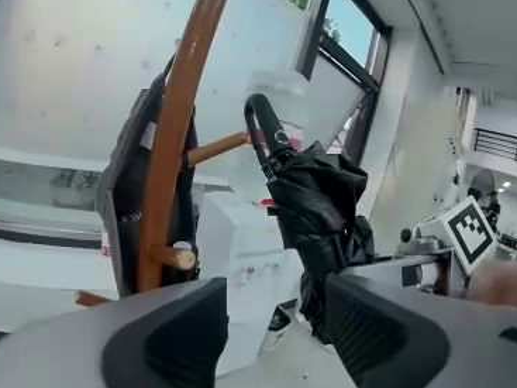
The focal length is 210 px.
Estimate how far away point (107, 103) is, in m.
0.78
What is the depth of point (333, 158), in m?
0.22
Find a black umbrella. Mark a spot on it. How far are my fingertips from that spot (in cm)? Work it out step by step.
Where the fingertips would meet: at (290, 270), depth ≈ 11.0 cm
Black umbrella: at (317, 188), depth ≈ 20.7 cm
Forward = object depth - fingertip depth = 20.7 - 11.0 = 9.7 cm
Right of the fingertips ≈ 3.3 cm
Down from the fingertips ≈ -3.8 cm
Distance = √(forward² + right² + down²) = √(9.7² + 3.3² + (-3.8)²) = 10.9 cm
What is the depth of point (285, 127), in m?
0.65
